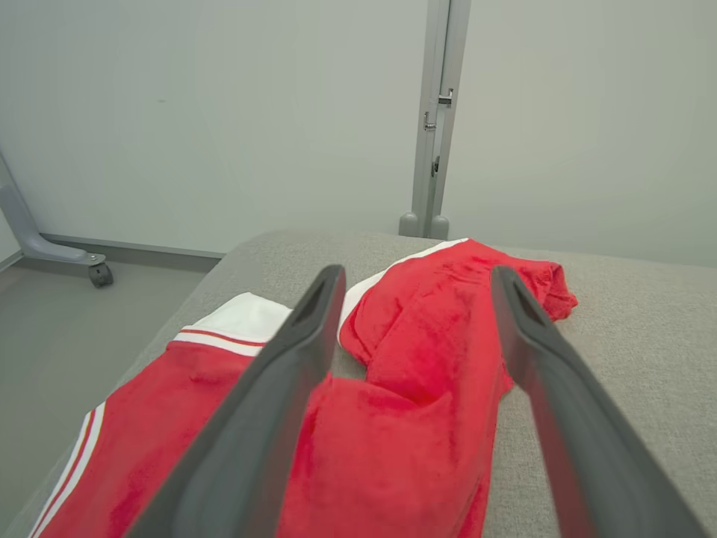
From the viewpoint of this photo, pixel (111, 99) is 28 inches away.
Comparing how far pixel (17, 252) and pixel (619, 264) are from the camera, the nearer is pixel (619, 264).
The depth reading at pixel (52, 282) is 37 inches.
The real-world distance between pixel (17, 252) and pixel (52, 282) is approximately 4 inches.
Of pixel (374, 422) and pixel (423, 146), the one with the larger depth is pixel (423, 146).
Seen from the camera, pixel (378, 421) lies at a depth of 8 inches.
